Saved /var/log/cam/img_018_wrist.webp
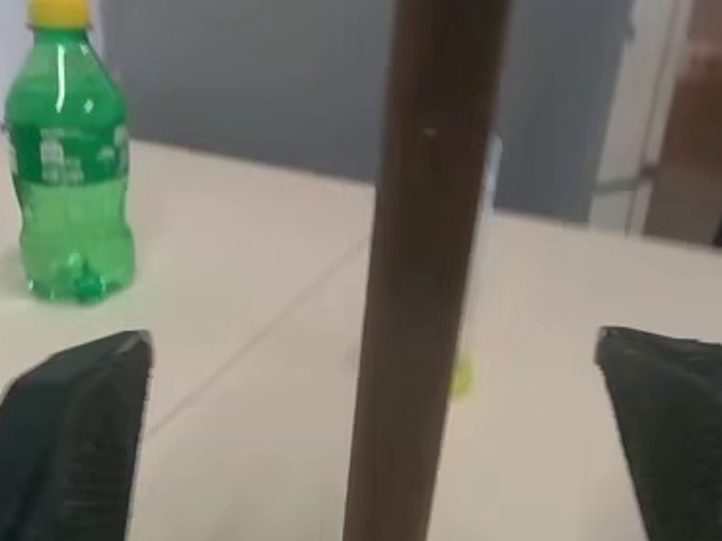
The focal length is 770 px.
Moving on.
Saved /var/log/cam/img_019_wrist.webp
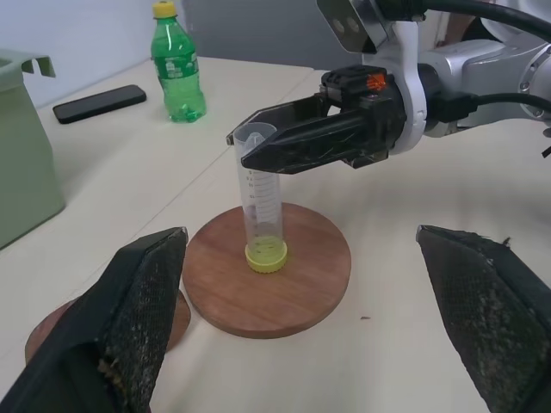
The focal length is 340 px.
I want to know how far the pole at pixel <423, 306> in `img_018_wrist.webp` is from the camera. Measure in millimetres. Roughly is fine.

About 81 mm.

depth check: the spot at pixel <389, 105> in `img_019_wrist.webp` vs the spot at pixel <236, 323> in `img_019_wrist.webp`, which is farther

the spot at pixel <236, 323> in `img_019_wrist.webp`

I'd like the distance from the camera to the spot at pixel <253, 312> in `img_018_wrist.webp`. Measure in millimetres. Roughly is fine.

The depth is 407 mm.

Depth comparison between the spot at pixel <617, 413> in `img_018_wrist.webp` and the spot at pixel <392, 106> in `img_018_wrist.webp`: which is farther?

The spot at pixel <617, 413> in `img_018_wrist.webp`.

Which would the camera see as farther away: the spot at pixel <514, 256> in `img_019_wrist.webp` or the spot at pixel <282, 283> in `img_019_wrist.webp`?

That's the spot at pixel <282, 283> in `img_019_wrist.webp`.

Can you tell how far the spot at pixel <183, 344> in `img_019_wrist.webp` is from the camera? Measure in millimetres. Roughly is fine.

That's 239 mm.

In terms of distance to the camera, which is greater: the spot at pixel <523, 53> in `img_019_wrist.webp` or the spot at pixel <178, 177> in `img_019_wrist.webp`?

The spot at pixel <178, 177> in `img_019_wrist.webp` is farther.

